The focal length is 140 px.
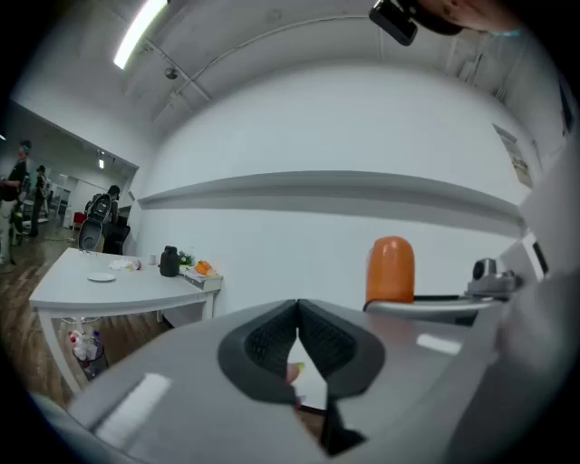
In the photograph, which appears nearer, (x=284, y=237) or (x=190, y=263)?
(x=284, y=237)

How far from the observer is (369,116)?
552mm

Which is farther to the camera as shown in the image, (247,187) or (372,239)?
(247,187)

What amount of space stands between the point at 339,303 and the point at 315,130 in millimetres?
915

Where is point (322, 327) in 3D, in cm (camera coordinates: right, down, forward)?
(2.0, 6.5, 8.1)

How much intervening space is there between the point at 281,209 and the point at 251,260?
14.04 inches

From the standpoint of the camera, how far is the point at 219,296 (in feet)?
2.710

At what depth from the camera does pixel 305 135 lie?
65.6cm

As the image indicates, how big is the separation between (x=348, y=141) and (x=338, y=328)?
2.465 feet

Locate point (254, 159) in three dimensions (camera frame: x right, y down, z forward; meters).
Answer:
(-0.227, -0.435, 0.742)

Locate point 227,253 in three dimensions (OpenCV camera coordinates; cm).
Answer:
(-43.5, 14.4, 86.9)

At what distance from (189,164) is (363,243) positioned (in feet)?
5.045

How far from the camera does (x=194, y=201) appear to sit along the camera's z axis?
1.127 meters

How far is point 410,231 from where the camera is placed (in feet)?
1.860

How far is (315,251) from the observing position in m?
0.695

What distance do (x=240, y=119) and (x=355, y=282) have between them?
1.428 meters

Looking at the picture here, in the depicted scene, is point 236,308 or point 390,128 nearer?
point 390,128

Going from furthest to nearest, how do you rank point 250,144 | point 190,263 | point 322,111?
point 190,263
point 250,144
point 322,111

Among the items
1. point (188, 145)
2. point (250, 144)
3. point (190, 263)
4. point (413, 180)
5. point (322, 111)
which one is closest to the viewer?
point (413, 180)

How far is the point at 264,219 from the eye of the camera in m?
0.830

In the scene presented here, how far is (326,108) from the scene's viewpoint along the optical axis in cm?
64.7

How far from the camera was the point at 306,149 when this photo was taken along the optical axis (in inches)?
25.13

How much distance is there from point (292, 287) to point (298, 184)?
1.911 ft
